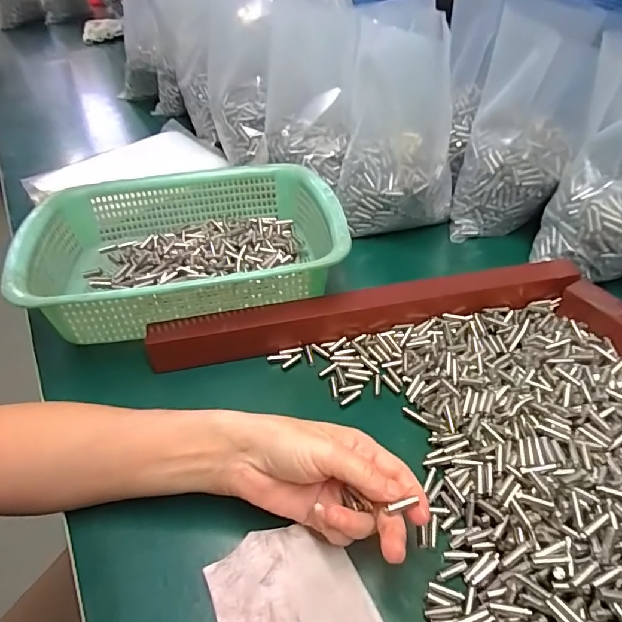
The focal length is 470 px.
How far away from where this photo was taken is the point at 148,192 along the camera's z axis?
21.10 inches

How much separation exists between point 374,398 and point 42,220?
36.3 centimetres

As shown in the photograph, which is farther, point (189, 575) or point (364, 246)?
point (364, 246)

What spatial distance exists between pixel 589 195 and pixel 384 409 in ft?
0.95

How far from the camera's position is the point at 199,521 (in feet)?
1.05

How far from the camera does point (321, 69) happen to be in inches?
22.97

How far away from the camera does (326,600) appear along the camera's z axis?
11.08 inches

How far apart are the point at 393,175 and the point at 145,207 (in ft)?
0.93

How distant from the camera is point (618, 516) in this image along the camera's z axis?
274mm

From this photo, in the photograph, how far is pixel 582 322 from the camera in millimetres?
423

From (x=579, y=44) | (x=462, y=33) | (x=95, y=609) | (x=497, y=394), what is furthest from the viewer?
(x=462, y=33)

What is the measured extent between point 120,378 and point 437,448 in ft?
0.99

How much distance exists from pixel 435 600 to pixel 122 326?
0.31m

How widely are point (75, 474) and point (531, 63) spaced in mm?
513

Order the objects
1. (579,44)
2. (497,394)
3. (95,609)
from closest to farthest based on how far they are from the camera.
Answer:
1. (95,609)
2. (497,394)
3. (579,44)

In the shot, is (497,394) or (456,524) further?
(497,394)

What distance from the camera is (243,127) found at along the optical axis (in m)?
0.66

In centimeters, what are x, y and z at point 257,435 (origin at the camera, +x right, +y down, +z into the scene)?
(-3.3, 7.7, 29.3)

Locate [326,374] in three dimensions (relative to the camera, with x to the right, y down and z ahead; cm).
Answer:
(1.4, 5.5, 41.0)

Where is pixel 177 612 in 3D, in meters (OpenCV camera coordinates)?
(-0.079, 0.179, 0.281)

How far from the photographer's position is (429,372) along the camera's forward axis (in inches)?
15.63

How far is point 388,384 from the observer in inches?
15.71

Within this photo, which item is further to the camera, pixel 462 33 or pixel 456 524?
pixel 462 33
